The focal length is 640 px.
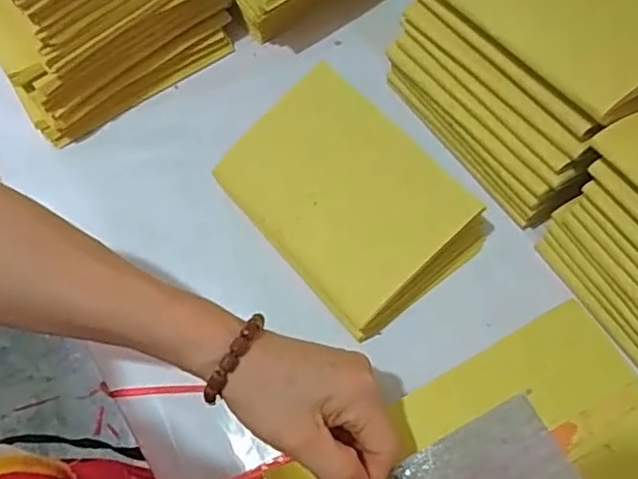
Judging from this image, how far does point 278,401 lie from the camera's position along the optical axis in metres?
0.309

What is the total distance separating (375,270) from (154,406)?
6.59 inches

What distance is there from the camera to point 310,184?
0.436 meters

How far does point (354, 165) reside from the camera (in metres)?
0.436

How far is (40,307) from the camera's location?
1.015 ft

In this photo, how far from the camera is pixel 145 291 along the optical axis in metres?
0.321

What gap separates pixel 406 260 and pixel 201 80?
9.41 inches

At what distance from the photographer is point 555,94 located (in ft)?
1.234

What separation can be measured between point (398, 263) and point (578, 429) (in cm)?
14.2

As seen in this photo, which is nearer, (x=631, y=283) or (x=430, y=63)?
(x=631, y=283)

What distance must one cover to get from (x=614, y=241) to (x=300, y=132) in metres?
0.214

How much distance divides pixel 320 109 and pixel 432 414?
217mm

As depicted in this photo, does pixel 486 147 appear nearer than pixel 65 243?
No

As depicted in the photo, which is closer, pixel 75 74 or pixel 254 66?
pixel 75 74

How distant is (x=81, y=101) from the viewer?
46.9 centimetres

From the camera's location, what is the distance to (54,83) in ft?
1.465

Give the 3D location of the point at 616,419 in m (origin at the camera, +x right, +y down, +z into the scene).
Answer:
(0.172, 0.104, 0.369)

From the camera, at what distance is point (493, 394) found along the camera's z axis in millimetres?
378

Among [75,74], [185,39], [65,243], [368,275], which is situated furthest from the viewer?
[185,39]

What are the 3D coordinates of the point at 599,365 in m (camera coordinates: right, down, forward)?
(0.167, 0.075, 0.382)

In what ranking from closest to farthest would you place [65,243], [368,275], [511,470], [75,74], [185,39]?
[65,243] → [511,470] → [368,275] → [75,74] → [185,39]

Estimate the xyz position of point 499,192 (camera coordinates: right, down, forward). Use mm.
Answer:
(125, -33, 443)
